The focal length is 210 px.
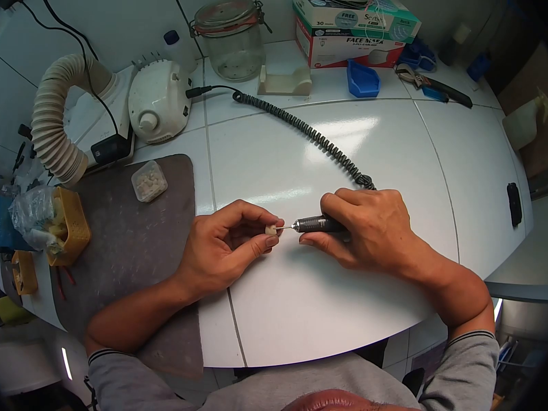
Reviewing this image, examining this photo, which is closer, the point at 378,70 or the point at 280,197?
the point at 280,197

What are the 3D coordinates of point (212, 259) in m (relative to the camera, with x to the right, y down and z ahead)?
(-0.066, 0.059, 0.218)

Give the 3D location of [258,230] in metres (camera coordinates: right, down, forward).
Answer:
(-0.020, 0.032, 0.274)

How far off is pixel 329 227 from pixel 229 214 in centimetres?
11.7

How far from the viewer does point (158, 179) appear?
30.1 centimetres

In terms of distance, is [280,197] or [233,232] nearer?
[233,232]

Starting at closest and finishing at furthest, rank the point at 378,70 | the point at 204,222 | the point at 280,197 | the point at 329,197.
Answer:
the point at 204,222
the point at 329,197
the point at 280,197
the point at 378,70

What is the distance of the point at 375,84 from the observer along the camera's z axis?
316 mm

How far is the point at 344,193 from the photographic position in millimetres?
246

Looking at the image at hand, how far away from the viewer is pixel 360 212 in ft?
0.685

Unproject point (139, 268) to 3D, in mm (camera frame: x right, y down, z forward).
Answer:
(-214, 103, 276)

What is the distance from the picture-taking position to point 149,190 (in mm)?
294

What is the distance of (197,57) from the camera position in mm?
341

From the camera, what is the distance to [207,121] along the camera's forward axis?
323 mm

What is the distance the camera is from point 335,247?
0.777 feet

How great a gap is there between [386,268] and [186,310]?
0.283 meters

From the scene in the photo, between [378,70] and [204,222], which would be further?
[378,70]

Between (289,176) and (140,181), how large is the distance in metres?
0.247

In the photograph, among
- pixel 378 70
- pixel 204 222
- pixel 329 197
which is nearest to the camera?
pixel 204 222

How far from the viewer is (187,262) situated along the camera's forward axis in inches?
8.71

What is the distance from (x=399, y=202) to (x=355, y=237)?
7.6cm

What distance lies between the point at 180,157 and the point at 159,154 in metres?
0.047

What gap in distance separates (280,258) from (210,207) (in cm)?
12.5
